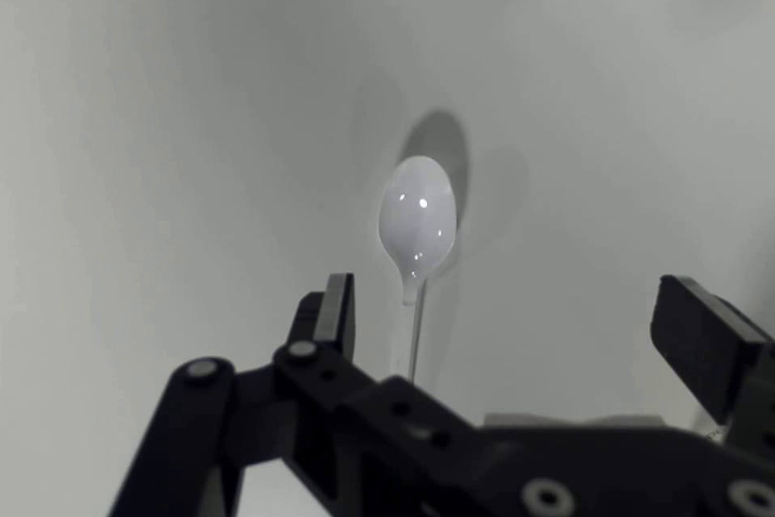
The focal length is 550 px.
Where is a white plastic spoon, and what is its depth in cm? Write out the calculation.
Pixel: (417, 215)
Opposite edges: (417, 156), (417, 349)
Apparent size = 349 - 156 = 193 px
Physical size ≈ 9.3 cm
Distance from the camera = focal length · physical size / apparent size = 550 · 9.3 / 193 = 26.5 cm
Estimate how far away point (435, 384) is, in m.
0.268
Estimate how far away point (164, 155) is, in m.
0.271
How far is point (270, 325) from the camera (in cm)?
27.4
